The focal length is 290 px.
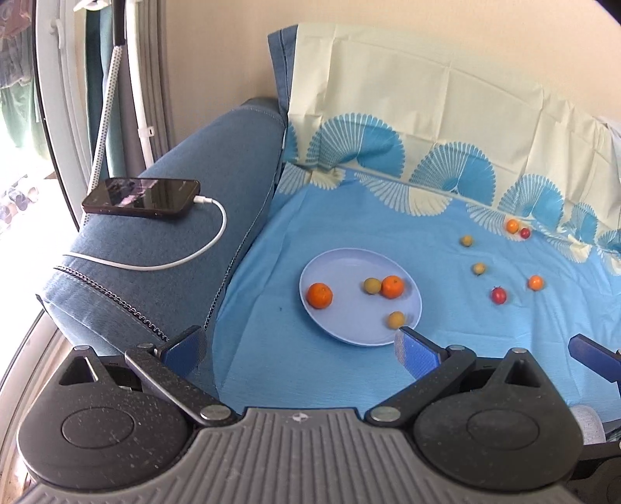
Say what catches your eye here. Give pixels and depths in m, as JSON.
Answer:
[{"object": "pale blue plate", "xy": [349, 264], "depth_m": 0.489}, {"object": "phone", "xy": [142, 196], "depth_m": 0.310}]

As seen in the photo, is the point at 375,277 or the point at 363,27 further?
the point at 363,27

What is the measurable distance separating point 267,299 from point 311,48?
0.60 metres

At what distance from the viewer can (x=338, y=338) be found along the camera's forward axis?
0.37 metres

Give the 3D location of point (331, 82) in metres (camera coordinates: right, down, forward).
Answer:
(0.068, -0.429, 0.603)

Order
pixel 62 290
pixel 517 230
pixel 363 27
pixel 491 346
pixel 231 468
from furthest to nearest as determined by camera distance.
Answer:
pixel 517 230 → pixel 363 27 → pixel 491 346 → pixel 62 290 → pixel 231 468

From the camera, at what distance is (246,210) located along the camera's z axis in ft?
1.54

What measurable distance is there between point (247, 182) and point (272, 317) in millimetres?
231

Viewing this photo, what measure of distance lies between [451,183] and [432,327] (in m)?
0.47

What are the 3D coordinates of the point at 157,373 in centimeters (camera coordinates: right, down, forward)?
(-4.4, 3.4, 7.4)

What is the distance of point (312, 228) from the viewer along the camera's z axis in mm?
564

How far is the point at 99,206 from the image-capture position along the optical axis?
0.29m

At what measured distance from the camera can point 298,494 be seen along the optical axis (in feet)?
0.12

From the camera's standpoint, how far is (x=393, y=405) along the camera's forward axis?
63 mm

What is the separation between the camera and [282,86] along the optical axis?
2.157ft

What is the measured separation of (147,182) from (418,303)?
1.414ft

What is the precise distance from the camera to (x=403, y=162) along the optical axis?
2.240 feet

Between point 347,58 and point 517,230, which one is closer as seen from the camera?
point 347,58
